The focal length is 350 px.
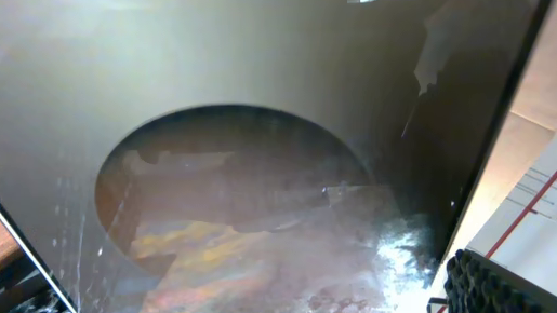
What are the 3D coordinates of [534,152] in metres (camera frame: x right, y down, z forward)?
(0.612, -0.009, 0.823)

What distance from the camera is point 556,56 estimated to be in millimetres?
739

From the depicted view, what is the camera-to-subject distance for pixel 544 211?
2.96 m

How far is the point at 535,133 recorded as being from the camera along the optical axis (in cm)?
80.7

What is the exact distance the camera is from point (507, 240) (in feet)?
10.04

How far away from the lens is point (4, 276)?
0.40 metres

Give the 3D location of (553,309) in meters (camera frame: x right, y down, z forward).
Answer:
(0.051, 0.028, 0.065)

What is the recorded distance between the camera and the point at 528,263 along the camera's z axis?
2920 mm

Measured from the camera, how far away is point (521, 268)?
293.9 centimetres

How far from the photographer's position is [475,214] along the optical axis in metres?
0.91

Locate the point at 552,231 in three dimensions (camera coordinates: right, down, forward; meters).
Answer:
(2.288, 0.629, 2.902)

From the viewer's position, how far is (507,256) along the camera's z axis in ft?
10.15
